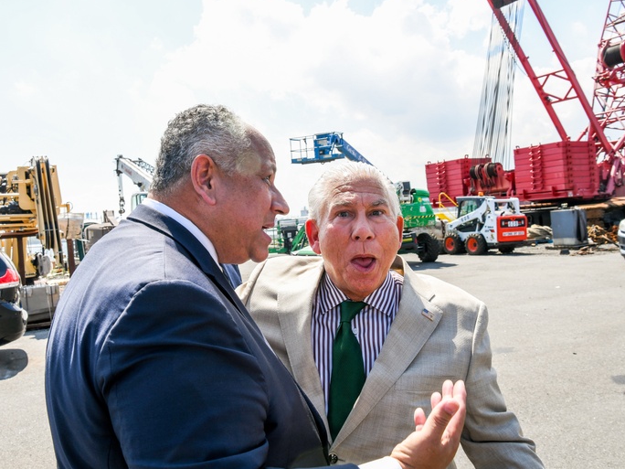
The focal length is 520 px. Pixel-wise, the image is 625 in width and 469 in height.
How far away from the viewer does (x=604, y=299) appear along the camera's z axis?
8921 mm

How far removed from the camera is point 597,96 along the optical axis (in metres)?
28.2

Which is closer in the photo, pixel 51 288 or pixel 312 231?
pixel 312 231

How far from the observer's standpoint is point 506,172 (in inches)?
1102

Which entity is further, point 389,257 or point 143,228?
point 389,257

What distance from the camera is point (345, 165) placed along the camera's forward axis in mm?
2038

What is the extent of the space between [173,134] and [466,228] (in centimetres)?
1864

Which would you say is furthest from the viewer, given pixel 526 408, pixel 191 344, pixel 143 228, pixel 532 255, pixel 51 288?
pixel 532 255

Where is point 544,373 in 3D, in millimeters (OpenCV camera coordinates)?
(2190, 1321, 5268)

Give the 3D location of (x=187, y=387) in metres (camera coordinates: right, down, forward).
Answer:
(-0.20, 0.24, 0.82)

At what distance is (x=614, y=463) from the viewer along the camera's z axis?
11.3ft

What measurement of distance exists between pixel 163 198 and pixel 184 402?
608 millimetres

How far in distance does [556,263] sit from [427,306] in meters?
14.2

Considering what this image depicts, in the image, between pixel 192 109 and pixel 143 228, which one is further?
pixel 192 109

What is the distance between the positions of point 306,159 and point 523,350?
1770 centimetres

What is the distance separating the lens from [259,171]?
1.41 meters

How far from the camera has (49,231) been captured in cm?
1128

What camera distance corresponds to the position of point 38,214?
1106 centimetres

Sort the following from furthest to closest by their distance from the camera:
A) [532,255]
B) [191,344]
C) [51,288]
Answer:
[532,255]
[51,288]
[191,344]

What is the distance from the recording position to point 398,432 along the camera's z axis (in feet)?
5.37

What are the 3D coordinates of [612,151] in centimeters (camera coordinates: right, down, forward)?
(1455, -409, 2697)

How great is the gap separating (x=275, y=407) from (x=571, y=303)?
8780 millimetres

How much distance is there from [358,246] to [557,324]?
6.35 m
